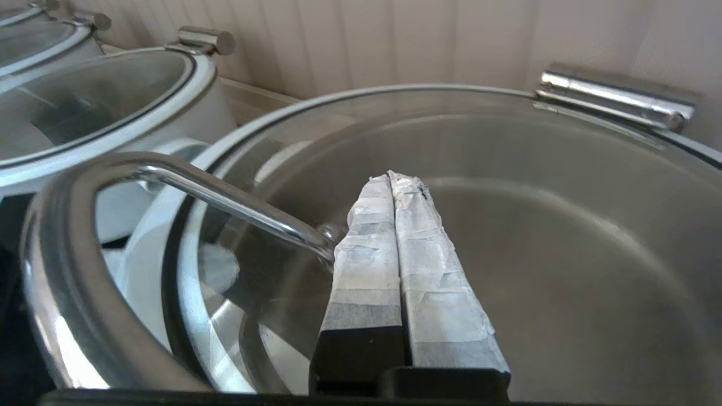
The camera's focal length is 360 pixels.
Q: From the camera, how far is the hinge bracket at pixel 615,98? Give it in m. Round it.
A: Roughly 0.27 m
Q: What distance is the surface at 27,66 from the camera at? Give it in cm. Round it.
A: Roughly 59 cm
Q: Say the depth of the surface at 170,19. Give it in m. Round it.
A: Roughly 0.67 m
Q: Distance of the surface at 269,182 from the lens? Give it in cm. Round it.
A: Roughly 23 cm
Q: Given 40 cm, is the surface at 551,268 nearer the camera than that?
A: Yes
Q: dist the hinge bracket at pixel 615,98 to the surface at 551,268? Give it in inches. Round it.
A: Roughly 5 in
